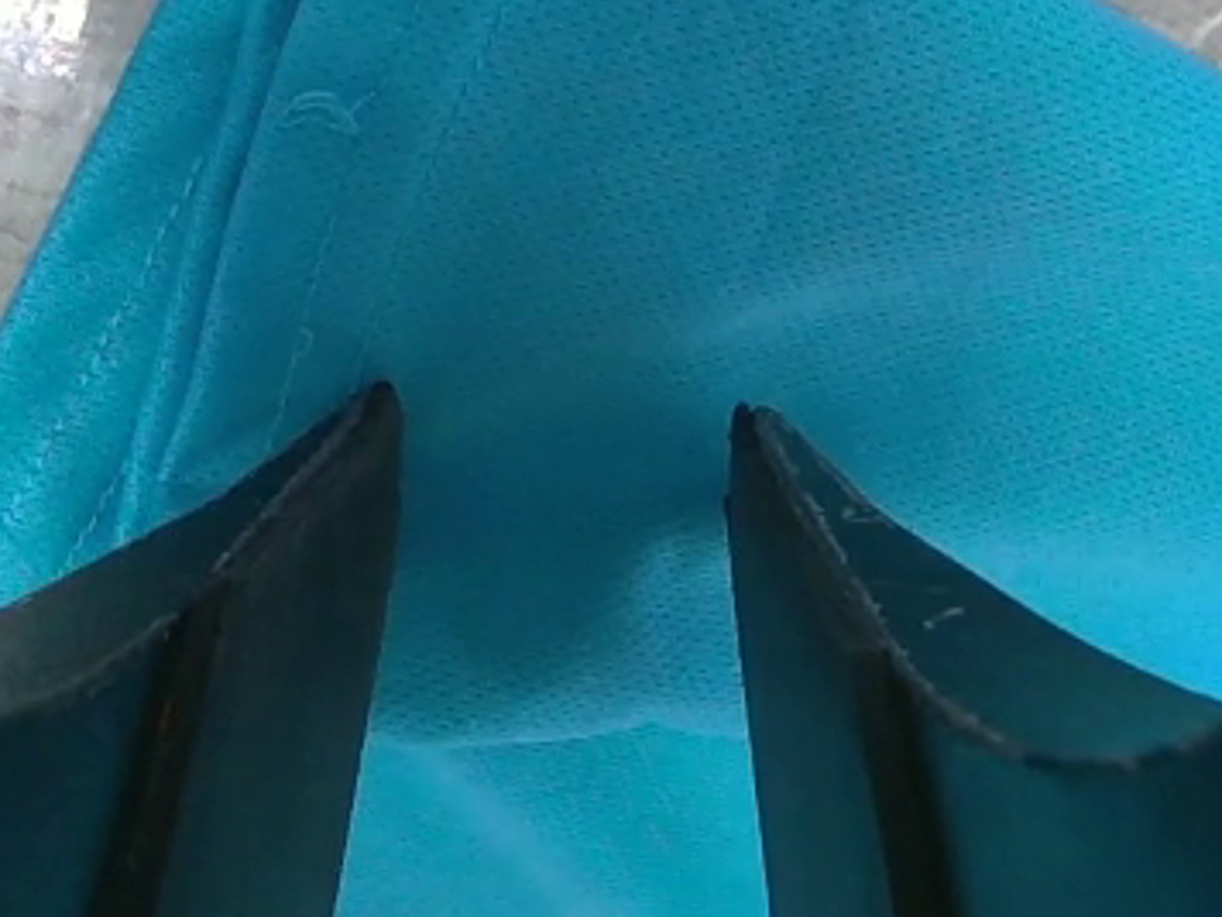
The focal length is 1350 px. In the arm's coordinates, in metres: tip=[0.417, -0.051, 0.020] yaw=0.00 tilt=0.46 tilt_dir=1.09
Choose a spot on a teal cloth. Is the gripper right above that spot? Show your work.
Teal cloth: at (561, 104)
Spot straight below the gripper: (553, 409)
Gap right in the image ≈ 0.001 m
Gap up in the image ≈ 0.037 m
Image right, in the arm's axes = (cos(yaw), sin(yaw)) = (cos(0.00), sin(0.00)) = (1.000, 0.000)
Image up, in the arm's axes = (-sin(yaw), cos(yaw)) = (0.000, 1.000)
Move = gap right × image right + gap up × image up = 0.001 × (1.000, 0.000) + 0.037 × (0.000, 1.000) = (0.001, 0.037) m
Goal = tip + move = (0.417, -0.051) + (0.001, 0.037) = (0.418, -0.014) m
Length of the move = √(0.001² + 0.037²) = 0.037 m
Lined up (within 0.02 m)? 0.037 ≥ 0.02, so no
